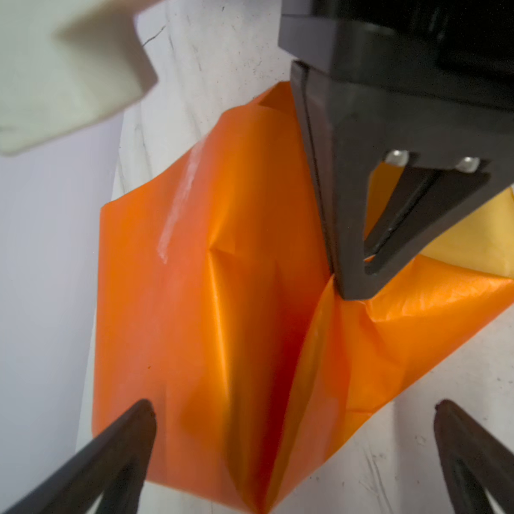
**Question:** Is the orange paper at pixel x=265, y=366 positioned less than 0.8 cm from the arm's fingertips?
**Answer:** No

